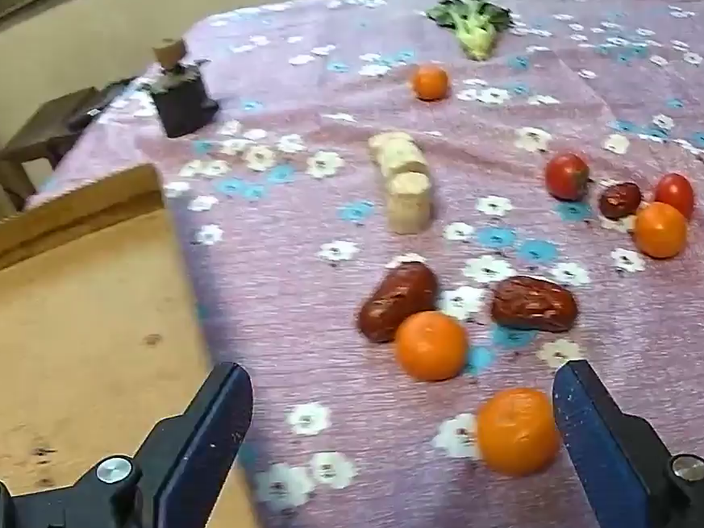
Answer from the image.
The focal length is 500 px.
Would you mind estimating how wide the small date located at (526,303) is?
Best guess: 2.5 cm.
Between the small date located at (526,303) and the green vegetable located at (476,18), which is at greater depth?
It's the green vegetable.
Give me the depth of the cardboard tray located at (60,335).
Depth: 25.6 cm.
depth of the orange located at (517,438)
17.7 cm, roughly.
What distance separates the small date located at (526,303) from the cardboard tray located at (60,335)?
Roughly 27.8 cm in a straight line.
